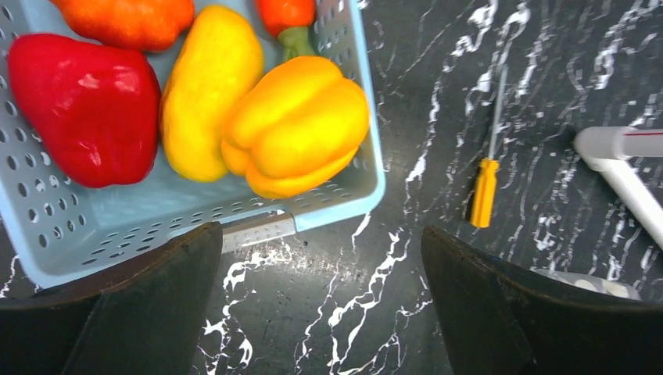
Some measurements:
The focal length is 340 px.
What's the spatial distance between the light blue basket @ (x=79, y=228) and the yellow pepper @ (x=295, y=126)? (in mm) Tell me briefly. About 165 millimetres, straight-line.
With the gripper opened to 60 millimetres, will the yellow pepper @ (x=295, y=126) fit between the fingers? Nope.
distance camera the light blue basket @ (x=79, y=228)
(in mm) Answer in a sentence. That's 222 millimetres.
